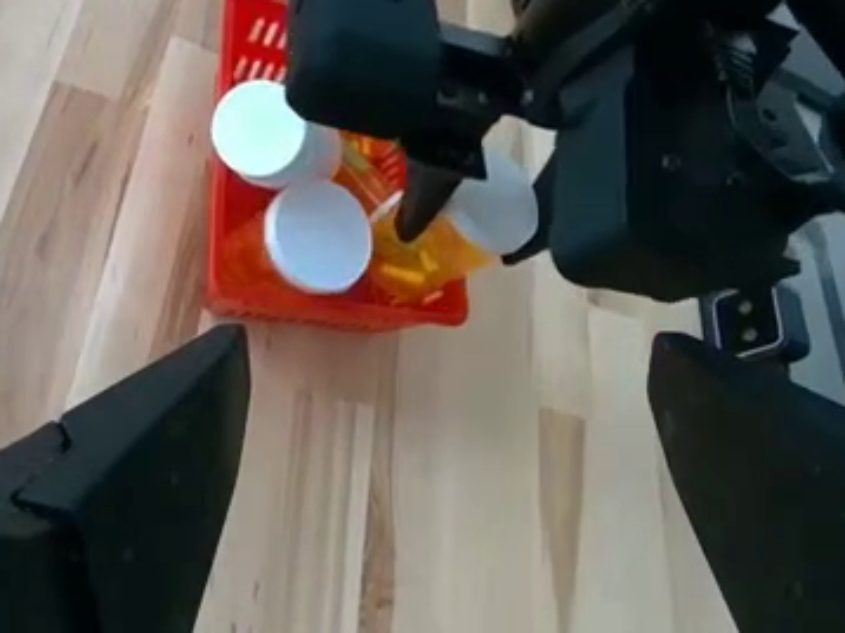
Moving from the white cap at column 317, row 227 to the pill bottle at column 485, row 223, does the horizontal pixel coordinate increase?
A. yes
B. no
A
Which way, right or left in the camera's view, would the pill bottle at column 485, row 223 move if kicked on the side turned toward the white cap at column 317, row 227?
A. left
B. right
B
